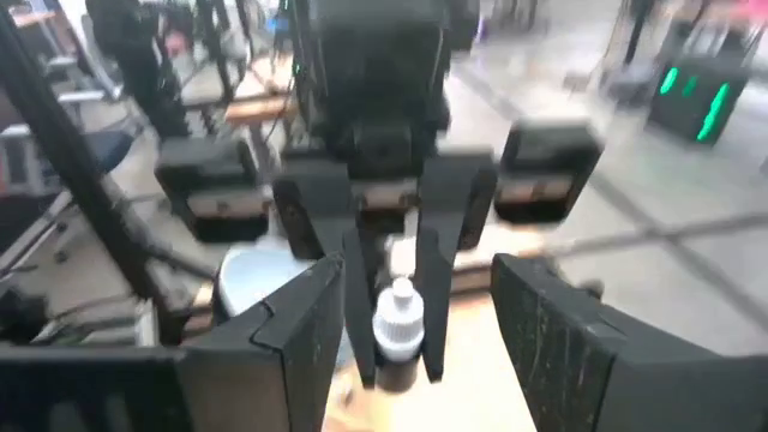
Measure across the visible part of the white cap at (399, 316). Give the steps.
True span: about 2.7 cm
Edge pixels: (399, 279), (399, 361)
Apparent span = 361 - 279 = 82 px
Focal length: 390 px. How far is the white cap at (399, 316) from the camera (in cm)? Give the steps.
Distance = focal length * true span / apparent span = 390 * 2.7 / 82 = 12.8 cm
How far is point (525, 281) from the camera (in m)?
0.09
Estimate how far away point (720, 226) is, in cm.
213.9
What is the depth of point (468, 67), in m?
5.06
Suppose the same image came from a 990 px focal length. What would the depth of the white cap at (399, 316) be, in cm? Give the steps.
Distance = focal length * true span / apparent span = 990 * 2.7 / 82 = 32.6 cm
